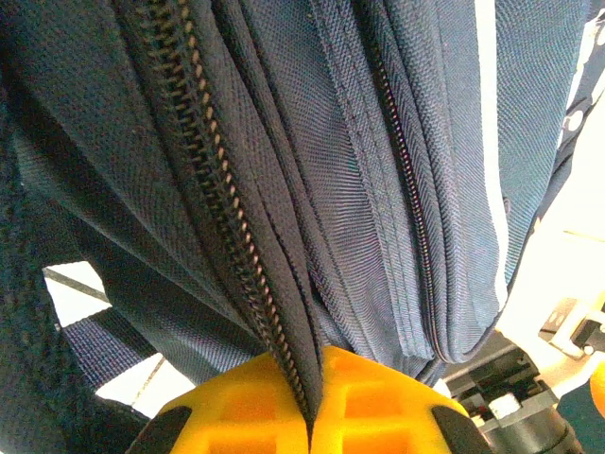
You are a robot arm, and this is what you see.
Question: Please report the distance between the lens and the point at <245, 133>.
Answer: It's 7.6 cm away.

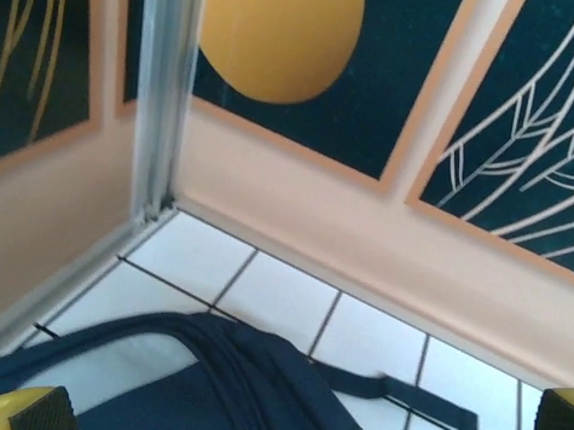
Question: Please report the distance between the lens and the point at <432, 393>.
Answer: It's 42.5 cm away.

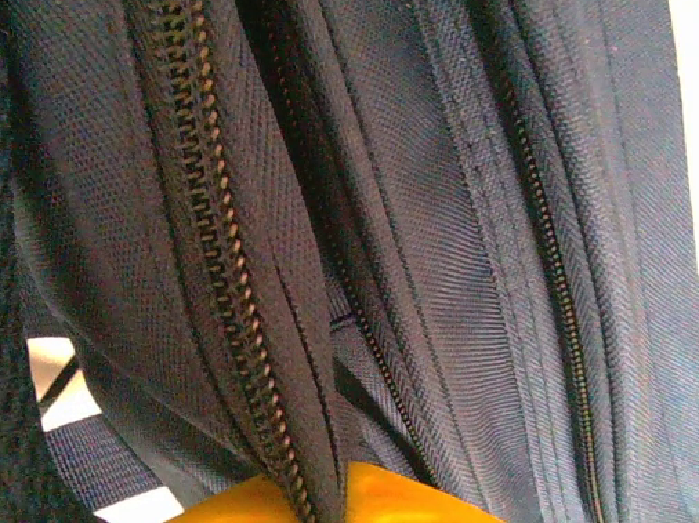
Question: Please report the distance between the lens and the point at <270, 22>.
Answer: It's 7.8 cm away.

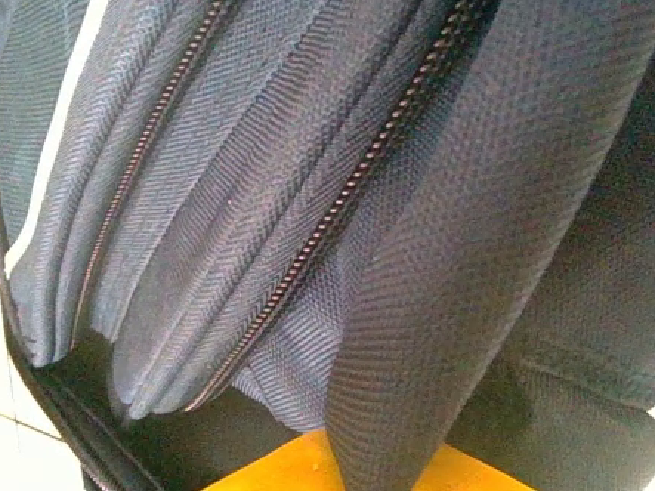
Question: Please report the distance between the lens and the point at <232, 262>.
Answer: It's 11.3 cm away.

